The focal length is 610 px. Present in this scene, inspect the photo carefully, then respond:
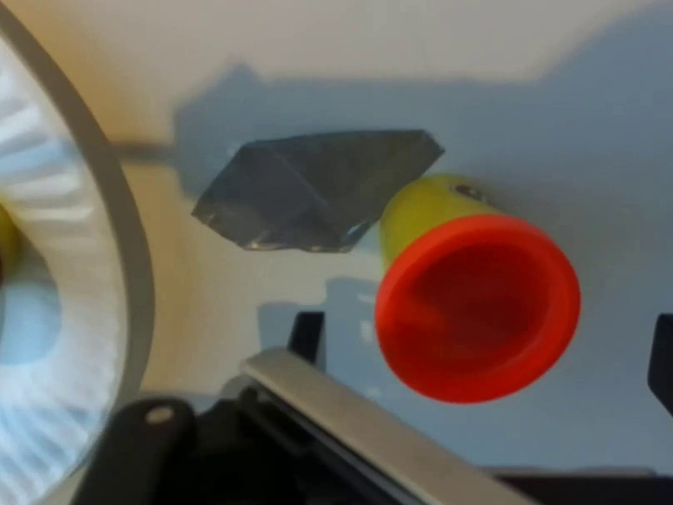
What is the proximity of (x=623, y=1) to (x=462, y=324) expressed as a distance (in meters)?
0.102

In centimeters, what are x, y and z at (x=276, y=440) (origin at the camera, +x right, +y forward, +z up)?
(-1.0, 10.6, -3.2)

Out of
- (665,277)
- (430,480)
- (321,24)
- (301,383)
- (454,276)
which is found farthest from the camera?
(665,277)

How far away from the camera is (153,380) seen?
0.217m

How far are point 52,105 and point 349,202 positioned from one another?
0.277 ft

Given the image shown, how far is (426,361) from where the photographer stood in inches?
5.80

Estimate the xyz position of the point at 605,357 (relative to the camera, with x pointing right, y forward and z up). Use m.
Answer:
(0.099, 0.220, -0.039)

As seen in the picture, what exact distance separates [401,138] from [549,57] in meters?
0.048

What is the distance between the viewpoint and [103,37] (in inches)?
6.54

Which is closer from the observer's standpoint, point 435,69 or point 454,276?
point 454,276

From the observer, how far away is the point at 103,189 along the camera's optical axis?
0.575 ft

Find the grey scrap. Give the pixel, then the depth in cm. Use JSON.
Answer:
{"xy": [318, 190], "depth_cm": 18.7}

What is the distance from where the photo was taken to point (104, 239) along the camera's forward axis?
17.6 cm

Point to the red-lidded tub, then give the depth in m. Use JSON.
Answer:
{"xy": [469, 296], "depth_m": 0.146}

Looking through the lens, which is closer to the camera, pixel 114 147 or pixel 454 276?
pixel 454 276

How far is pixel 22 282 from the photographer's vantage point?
7.64 inches

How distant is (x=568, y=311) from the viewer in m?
0.143

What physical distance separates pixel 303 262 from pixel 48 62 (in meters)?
0.090

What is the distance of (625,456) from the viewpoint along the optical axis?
0.243m
